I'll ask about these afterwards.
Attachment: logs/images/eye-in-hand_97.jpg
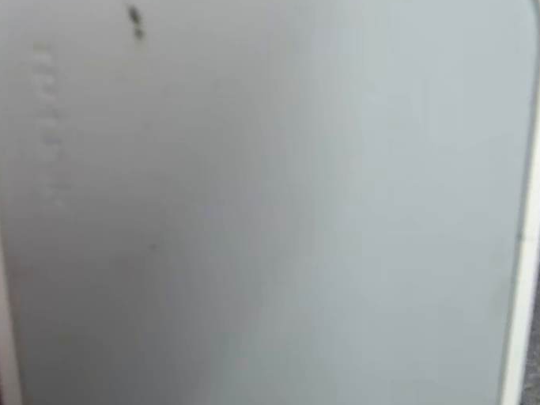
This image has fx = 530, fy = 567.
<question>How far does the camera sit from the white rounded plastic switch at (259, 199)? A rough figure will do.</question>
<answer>about 0.07 m</answer>
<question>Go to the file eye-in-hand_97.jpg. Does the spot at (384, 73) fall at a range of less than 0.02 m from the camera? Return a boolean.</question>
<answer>false</answer>
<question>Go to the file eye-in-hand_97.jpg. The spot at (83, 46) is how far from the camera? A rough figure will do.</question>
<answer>about 0.06 m</answer>
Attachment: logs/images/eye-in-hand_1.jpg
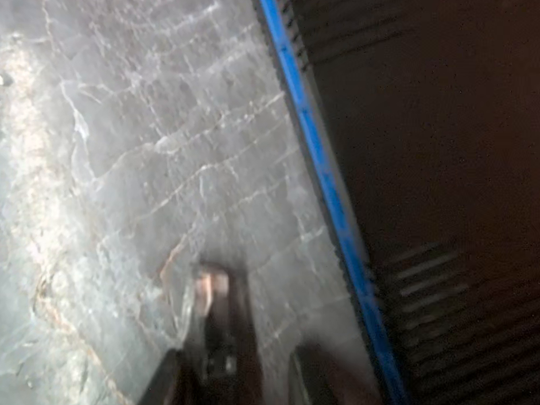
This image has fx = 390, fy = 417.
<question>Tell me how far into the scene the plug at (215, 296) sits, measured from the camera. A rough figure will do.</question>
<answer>about 0.10 m</answer>
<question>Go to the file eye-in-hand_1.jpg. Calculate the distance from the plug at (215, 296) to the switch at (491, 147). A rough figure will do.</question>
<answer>about 0.07 m</answer>
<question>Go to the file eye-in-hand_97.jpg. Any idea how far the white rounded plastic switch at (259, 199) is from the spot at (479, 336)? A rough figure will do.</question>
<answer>about 0.03 m</answer>
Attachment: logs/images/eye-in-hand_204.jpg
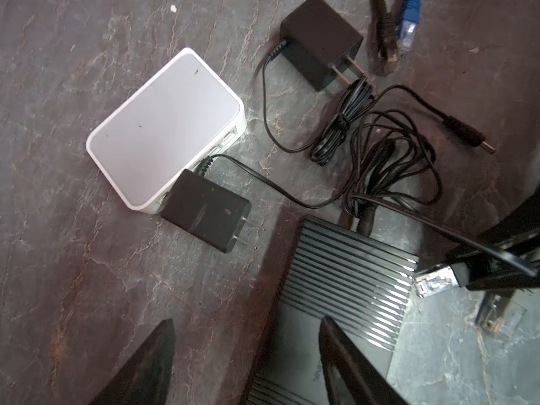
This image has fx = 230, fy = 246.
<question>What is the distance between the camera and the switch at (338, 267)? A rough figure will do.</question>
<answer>about 0.14 m</answer>
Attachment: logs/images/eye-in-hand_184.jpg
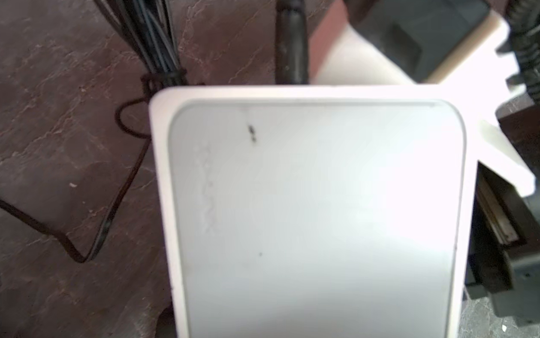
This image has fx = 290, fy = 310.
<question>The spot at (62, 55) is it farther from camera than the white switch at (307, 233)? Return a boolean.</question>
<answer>true</answer>
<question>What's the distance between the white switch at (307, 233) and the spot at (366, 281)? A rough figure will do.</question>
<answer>about 0.02 m</answer>
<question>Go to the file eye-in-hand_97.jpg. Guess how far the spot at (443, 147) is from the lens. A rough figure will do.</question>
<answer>about 0.06 m</answer>
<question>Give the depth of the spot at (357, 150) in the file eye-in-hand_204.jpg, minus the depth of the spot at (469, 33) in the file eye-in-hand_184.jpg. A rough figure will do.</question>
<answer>0.10 m</answer>
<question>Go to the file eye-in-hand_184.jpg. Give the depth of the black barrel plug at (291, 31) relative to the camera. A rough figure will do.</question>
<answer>about 0.07 m</answer>
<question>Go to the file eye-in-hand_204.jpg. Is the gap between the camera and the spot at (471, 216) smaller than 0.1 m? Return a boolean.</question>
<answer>false</answer>
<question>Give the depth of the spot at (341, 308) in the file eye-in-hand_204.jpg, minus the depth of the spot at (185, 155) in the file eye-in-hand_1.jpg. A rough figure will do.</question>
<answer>0.03 m</answer>
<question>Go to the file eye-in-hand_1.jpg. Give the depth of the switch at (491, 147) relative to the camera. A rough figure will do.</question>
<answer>about 0.08 m</answer>
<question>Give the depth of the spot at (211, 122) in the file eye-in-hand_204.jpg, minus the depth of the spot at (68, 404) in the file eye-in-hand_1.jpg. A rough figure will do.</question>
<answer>0.06 m</answer>
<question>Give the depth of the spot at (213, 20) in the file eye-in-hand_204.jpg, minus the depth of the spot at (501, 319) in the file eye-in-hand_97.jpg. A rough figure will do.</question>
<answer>0.12 m</answer>
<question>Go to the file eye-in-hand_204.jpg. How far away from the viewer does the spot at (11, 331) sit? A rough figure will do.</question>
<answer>about 0.15 m</answer>
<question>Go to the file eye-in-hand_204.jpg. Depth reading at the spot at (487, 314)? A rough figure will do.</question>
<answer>about 0.16 m</answer>
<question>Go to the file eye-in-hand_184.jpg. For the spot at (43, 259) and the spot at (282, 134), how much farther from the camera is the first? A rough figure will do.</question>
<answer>about 0.11 m</answer>
